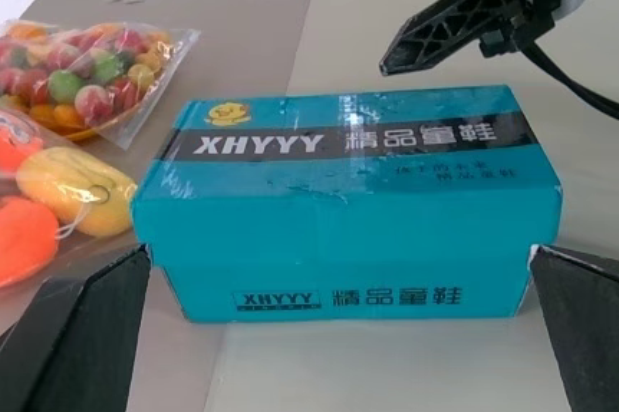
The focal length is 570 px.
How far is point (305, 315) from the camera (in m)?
0.344
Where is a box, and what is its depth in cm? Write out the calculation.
Pixel: (346, 200)
Endpoints: (134, 218), (562, 198)
Size in pixels = sqrt((562 - 134)**2 + (218 - 198)**2) = 428 px
Real size ~ 20.9 cm
Depth = focal length * real size / size in pixels = 570 * 20.9 / 428 = 27.8 cm
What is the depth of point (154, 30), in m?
0.537
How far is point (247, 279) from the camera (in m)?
0.320
